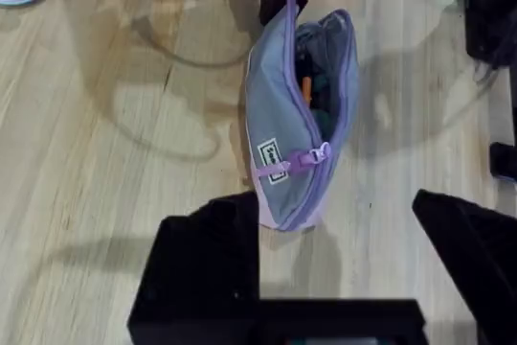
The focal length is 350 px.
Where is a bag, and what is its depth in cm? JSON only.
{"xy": [295, 137], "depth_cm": 30.1}
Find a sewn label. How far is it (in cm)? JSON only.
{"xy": [267, 148], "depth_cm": 32.7}
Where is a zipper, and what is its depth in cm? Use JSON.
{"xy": [295, 218], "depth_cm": 31.7}
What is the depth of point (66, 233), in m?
0.319
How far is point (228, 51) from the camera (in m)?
0.402
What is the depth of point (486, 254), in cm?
12.2
